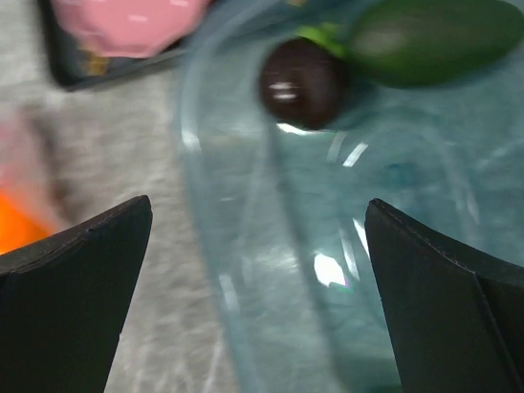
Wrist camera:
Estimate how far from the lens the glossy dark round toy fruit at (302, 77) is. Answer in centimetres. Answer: about 23.5 cm
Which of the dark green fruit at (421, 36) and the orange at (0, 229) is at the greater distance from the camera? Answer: the orange
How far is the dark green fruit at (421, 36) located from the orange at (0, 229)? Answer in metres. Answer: about 0.399 m
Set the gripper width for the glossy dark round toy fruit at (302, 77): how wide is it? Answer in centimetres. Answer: about 5.9 cm
